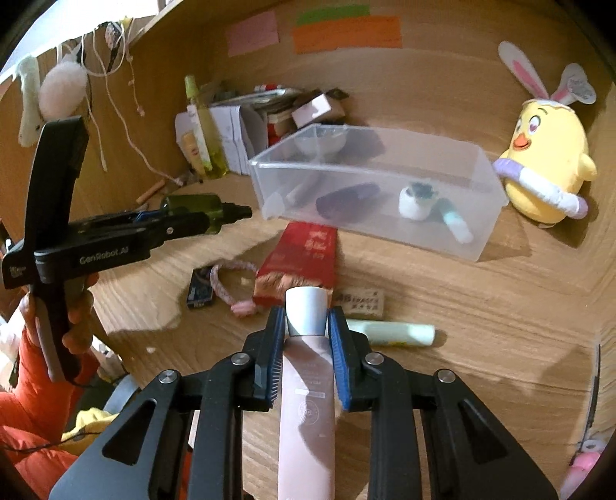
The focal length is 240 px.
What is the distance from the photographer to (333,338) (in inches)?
3.85

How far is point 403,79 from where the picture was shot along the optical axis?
29.3 centimetres

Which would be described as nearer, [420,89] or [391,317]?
[391,317]

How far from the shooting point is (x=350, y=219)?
237 mm

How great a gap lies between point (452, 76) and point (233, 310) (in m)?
0.449

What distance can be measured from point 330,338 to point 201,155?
431 millimetres

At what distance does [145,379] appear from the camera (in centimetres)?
14.7

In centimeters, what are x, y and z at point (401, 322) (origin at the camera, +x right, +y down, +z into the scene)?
(7.4, 5.1, 16.4)

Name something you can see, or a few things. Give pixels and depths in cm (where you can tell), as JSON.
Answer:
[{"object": "eraser", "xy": [362, 302], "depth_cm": 17.0}, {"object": "pale green tube", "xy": [393, 333], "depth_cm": 14.5}, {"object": "small blue packet", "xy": [200, 289], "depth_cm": 20.9}, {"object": "small white jar", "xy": [414, 200], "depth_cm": 18.5}, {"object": "pink hair tie", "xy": [231, 285]}, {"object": "yellow plush chick", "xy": [543, 162]}]

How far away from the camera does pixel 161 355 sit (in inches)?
6.52

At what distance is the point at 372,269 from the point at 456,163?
0.212 m

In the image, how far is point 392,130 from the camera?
280 millimetres

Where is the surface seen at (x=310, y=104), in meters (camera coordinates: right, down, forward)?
(0.012, -0.257, 0.347)

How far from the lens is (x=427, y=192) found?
0.566ft

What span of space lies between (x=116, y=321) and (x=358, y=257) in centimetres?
27.2

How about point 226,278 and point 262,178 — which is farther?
point 262,178

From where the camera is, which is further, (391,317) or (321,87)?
(321,87)

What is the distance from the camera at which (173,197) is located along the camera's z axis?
18.4cm
